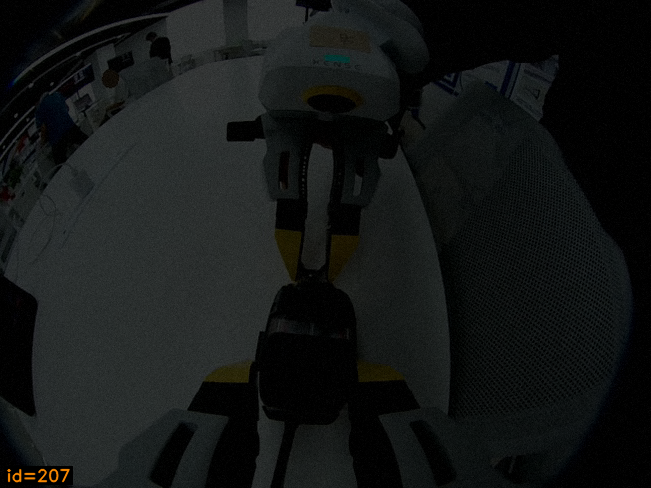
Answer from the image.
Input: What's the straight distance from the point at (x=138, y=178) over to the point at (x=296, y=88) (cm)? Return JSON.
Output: {"result_cm": 34.9}
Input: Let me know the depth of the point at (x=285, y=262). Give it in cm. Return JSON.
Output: {"result_cm": 17.2}
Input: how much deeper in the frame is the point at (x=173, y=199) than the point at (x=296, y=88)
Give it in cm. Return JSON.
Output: {"result_cm": 16.1}
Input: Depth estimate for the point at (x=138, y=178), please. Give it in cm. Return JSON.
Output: {"result_cm": 26.1}
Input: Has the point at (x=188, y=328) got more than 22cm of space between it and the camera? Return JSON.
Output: {"result": false}
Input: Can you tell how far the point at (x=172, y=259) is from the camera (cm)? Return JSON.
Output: {"result_cm": 19.3}
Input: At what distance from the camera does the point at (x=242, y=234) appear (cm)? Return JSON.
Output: {"result_cm": 21.4}
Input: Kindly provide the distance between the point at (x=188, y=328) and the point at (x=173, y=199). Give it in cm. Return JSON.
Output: {"result_cm": 17.7}
